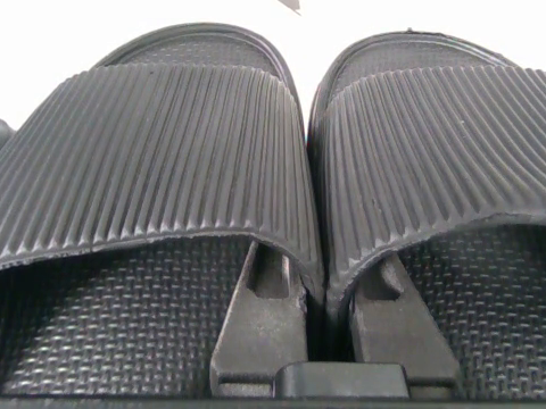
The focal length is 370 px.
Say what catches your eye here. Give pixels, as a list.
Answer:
- black slippers (187, 148)

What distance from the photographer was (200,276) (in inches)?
3.86

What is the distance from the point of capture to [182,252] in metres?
0.100

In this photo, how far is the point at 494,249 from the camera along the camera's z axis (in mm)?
95

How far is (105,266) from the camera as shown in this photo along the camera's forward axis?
9.9 cm

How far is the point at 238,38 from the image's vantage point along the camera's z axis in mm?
135

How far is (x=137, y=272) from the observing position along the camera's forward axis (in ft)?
0.327

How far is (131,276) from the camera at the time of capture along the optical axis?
99mm
